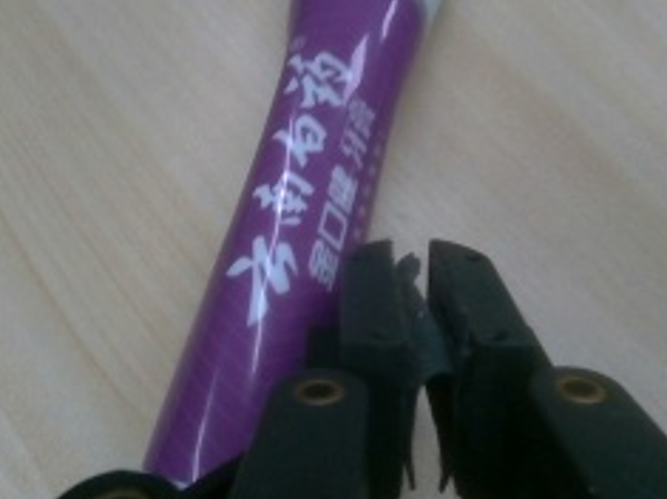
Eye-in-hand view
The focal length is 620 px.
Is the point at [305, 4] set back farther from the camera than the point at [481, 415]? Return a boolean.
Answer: True
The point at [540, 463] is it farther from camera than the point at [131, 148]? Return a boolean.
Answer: False
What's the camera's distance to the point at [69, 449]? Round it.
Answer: 13cm
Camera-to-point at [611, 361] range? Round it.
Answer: 13cm
